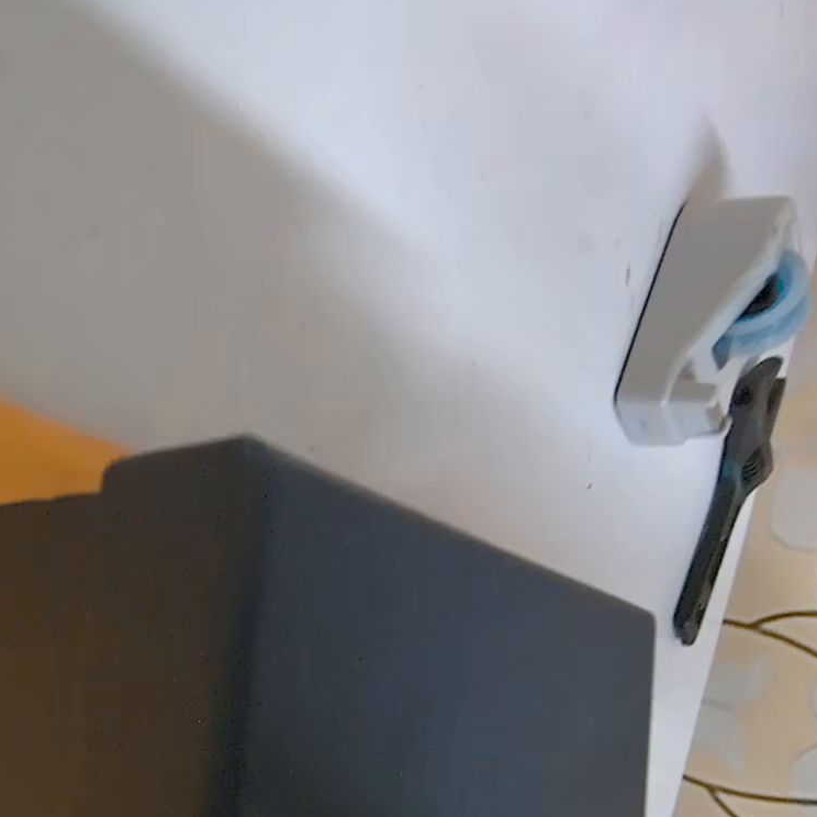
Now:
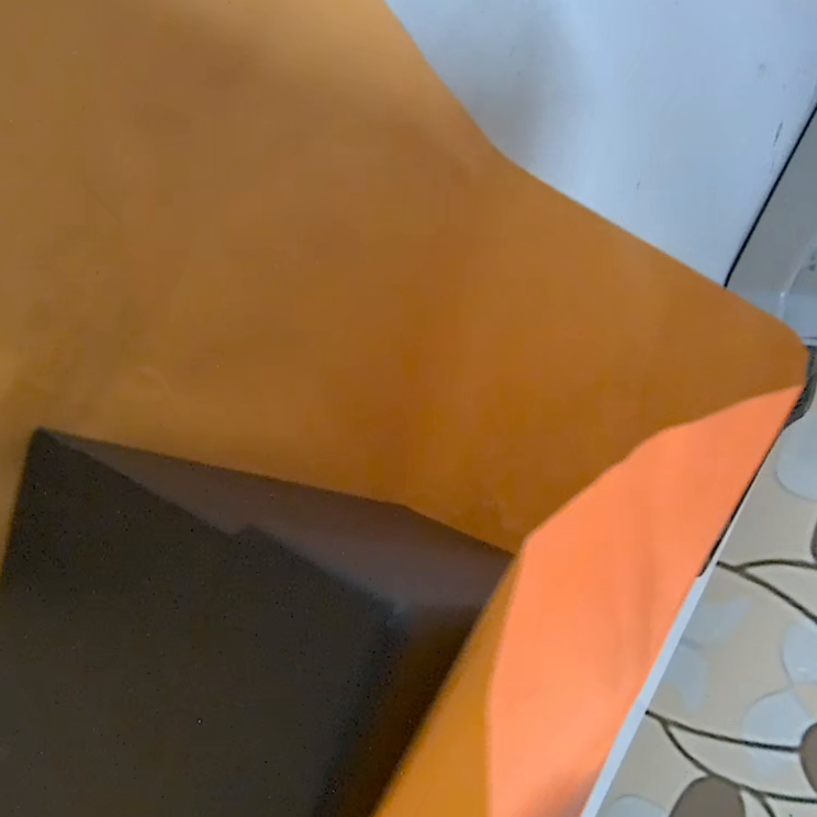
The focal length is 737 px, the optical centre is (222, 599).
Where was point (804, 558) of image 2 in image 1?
[815, 608]
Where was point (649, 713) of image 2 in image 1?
[688, 779]
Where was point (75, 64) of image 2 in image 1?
out of view
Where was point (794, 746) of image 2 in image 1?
out of view
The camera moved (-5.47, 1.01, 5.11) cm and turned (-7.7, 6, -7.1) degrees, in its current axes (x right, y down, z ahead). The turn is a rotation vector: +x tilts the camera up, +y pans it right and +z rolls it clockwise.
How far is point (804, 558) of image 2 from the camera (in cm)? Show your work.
Same point in image 1: (815, 608)
Lens distortion: small
With the camera's turn undone = (815, 608) rotated by (7.7, -6, 7.1) degrees = (699, 575)
Parallax in x = 699 − 804 = -105 px
Pixels from centre = 699 − 222 = 477 px
Depth = (focal length × move right − pixels from centre × move ahead) / parallax = (737 × (-5.47) − 477 × 5.11) / (-105) = (-4031.39 − 2437.47) / (-105) = -6468.86 / (-105) = 61.6 cm
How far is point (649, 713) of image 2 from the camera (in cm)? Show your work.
Same point in image 1: (688, 779)
Lens distortion: small, but non-square pixels can throw off triangulation
Estimated depth ≈ 69.0 cm
